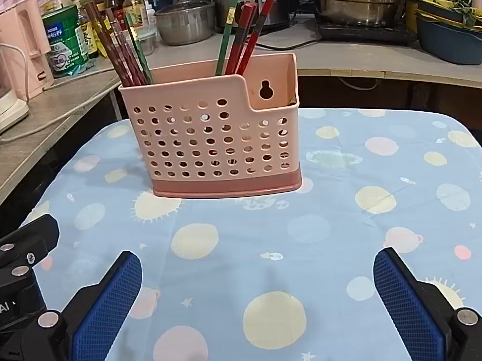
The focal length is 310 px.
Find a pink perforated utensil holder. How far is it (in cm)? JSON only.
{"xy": [213, 137], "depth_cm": 31.4}
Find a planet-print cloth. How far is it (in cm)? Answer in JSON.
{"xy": [257, 360], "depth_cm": 20.5}
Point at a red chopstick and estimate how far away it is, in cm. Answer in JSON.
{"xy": [249, 7], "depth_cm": 21.8}
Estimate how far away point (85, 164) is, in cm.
44.3
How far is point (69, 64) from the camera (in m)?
0.717
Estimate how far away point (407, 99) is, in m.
0.725
